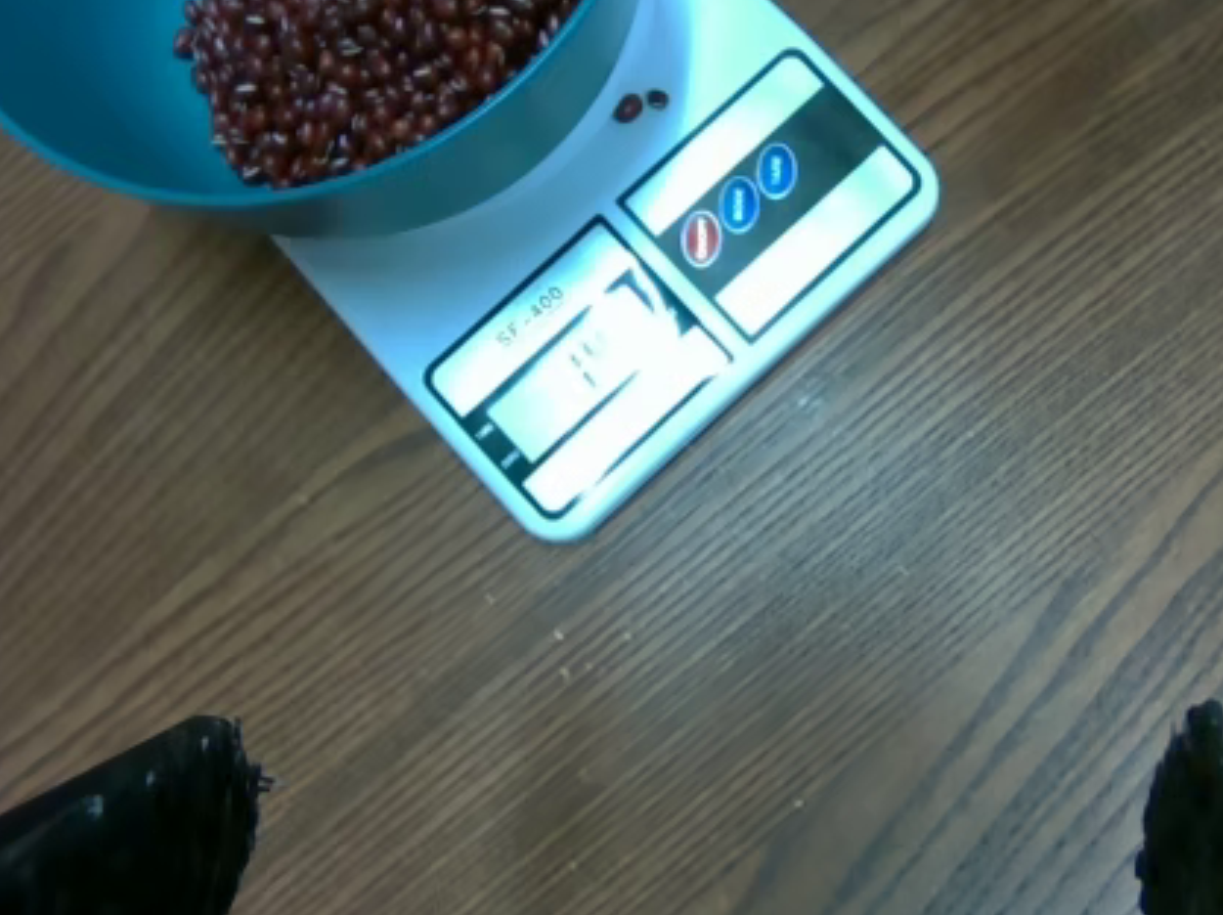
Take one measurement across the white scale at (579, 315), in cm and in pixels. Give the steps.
Actual size ≈ 15.0 cm
Opposite edges: (417, 403), (816, 48)
Apparent size = sqrt((816 - 417)^2 + (403 - 48)^2) = 534 px
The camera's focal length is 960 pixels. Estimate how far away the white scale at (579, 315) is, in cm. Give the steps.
Distance from the camera = focal length * actual size / apparent size = 960 * 15.0 / 534 = 27.0 cm
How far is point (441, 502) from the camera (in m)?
0.28
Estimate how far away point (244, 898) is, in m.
0.27
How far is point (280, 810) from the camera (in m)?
0.27
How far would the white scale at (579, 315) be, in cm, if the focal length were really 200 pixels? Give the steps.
Distance from the camera = focal length * actual size / apparent size = 200 * 15.0 / 534 = 5.6 cm
